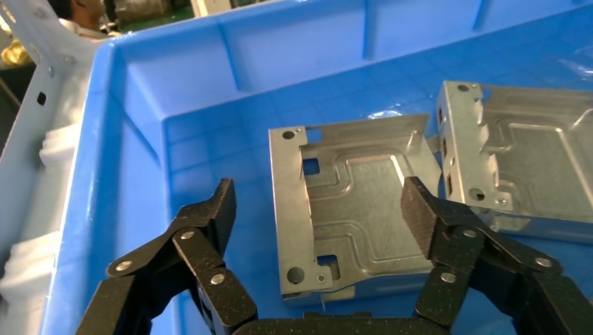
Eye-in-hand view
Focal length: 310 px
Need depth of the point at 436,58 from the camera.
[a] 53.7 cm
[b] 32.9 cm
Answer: b
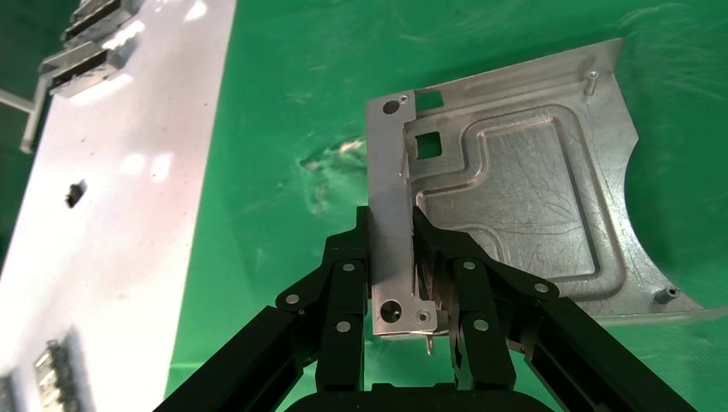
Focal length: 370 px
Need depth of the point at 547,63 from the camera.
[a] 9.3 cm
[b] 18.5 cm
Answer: b
